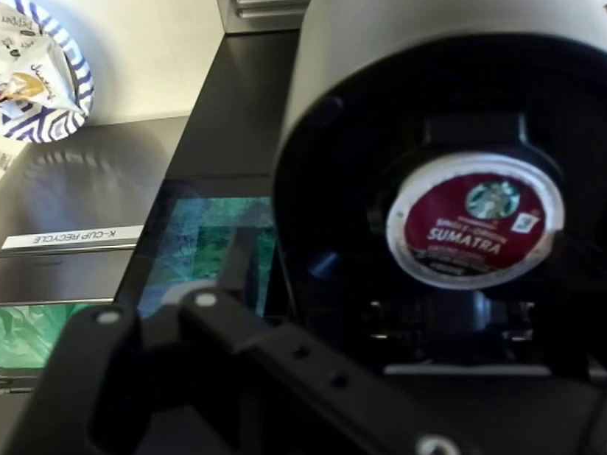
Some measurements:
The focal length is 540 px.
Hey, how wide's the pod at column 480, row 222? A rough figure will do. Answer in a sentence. From the image, the width of the pod at column 480, row 222 is estimated at 0.05 m.
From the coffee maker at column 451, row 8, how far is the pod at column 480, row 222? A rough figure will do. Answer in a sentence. The distance from the coffee maker at column 451, row 8 to the pod at column 480, row 222 is 0.06 m.
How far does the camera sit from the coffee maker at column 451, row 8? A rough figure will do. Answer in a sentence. The camera depth at the coffee maker at column 451, row 8 is 0.14 m.
